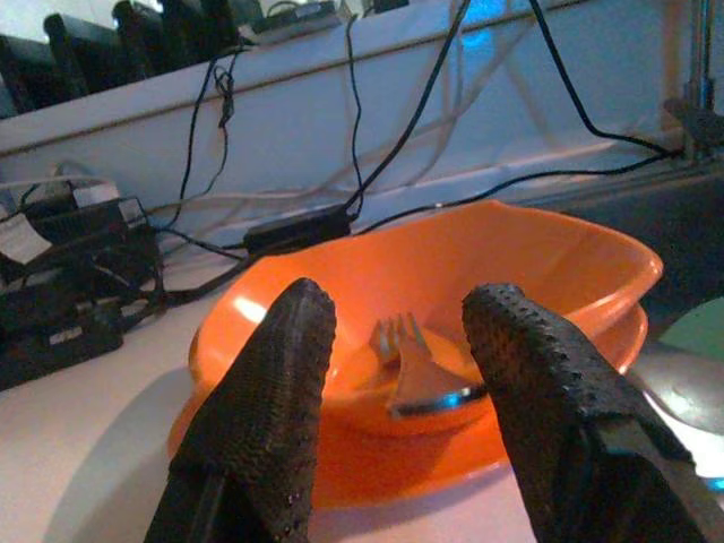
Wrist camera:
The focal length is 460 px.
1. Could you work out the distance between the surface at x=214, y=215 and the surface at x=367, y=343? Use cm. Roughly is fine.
approximately 41 cm
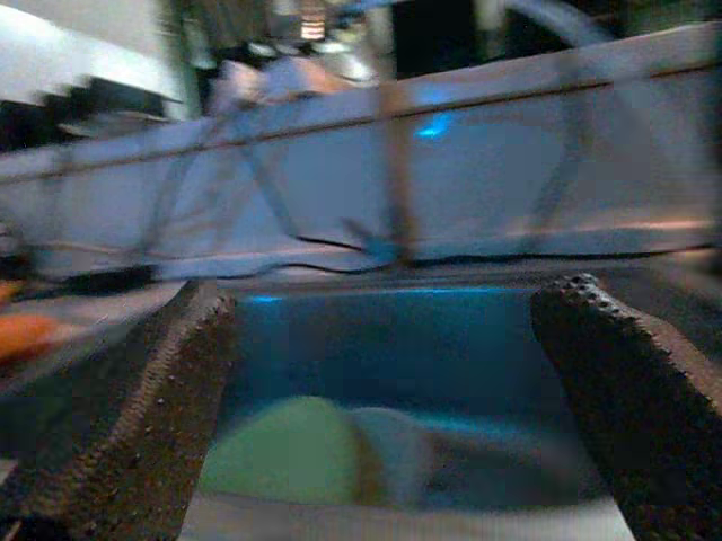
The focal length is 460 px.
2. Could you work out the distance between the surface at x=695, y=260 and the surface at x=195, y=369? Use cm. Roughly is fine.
approximately 55 cm
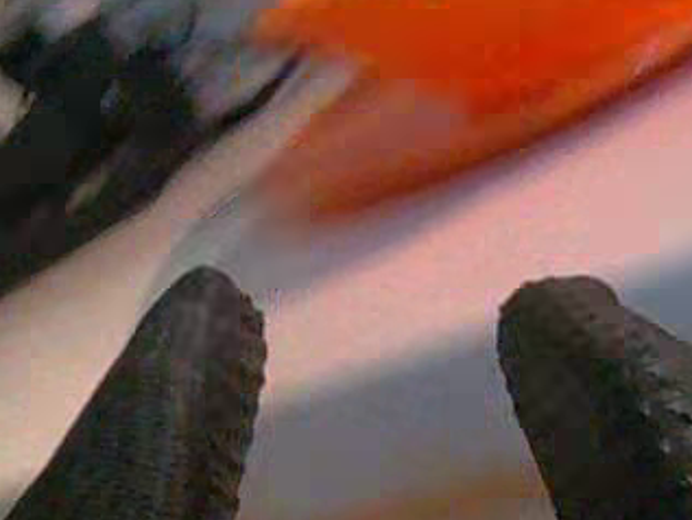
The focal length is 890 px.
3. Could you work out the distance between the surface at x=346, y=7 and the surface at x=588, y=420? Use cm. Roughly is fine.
approximately 15 cm
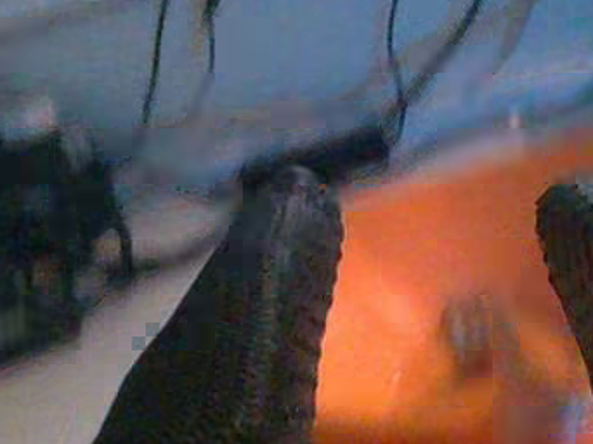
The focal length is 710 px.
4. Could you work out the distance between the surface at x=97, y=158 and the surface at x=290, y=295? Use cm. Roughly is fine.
approximately 62 cm
